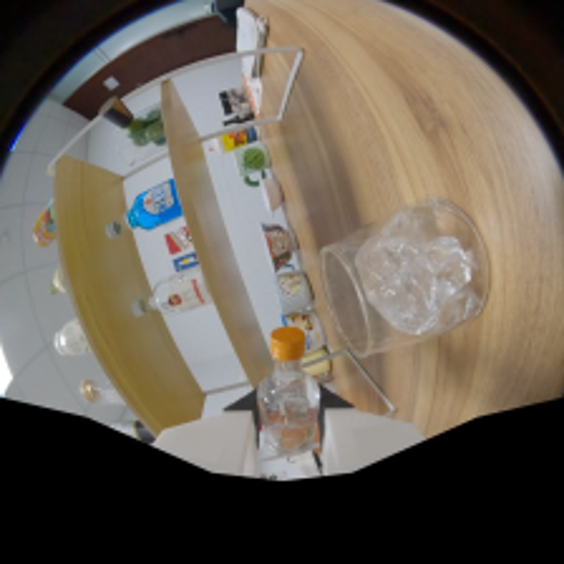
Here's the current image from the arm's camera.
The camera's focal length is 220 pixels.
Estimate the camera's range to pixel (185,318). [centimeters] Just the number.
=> 205
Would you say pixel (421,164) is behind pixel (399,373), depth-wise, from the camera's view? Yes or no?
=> No
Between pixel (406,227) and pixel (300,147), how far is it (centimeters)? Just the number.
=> 27
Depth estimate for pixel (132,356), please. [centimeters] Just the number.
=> 23
